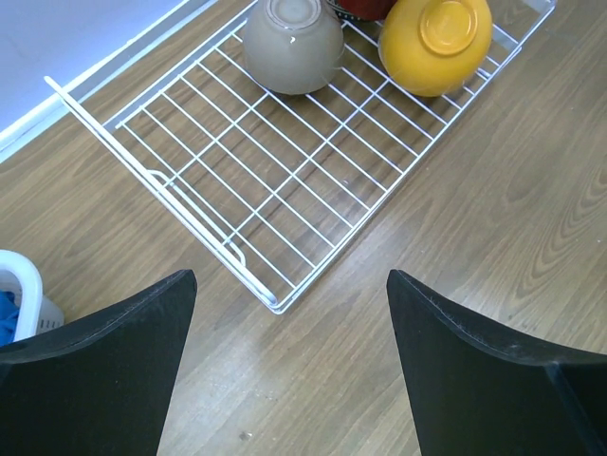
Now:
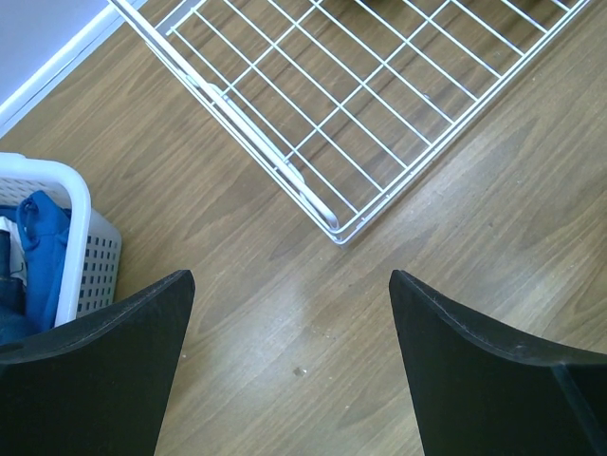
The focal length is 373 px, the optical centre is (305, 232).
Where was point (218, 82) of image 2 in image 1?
[163, 168]
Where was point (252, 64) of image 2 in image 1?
[195, 155]
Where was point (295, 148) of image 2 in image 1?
[235, 229]
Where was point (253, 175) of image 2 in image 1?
[197, 251]
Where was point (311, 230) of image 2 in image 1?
[251, 300]
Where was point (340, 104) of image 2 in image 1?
[273, 191]
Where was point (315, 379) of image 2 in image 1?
[260, 442]
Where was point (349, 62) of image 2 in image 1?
[278, 154]
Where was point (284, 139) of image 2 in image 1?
[223, 219]
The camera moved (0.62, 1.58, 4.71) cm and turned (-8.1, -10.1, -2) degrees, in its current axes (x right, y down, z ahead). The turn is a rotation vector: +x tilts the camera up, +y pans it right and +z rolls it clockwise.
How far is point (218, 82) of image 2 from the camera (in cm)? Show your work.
Same point in image 1: (163, 168)
Lens distortion: small
Without the rotation = (163, 168) rotated by (8.1, 10.1, 2) degrees = (234, 113)
Parallax in y = 113 - 82 = 31 px
Pixels from centre = 113 - 232 = -119 px
Depth = (focal length * move down - pixels from centre * move ahead) / parallax = (373 * 1.58 - (-119) * 4.71) / 31 = (589.34 - (-560.49)) / 31 = 1149.83 / 31 = 37.1 cm
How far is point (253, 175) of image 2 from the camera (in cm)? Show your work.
Same point in image 1: (197, 251)
Lens distortion: small
Without the rotation = (197, 251) rotated by (8.1, 10.1, 2) degrees = (266, 196)
Parallax in y = 196 - 175 = 21 px
Pixels from centre = 196 - 232 = -36 px
Depth = (focal length * move down - pixels from centre * move ahead) / parallax = (373 * 1.58 - (-36) * 4.71) / 21 = (589.34 - (-169.56)) / 21 = 758.9 / 21 = 36.1 cm
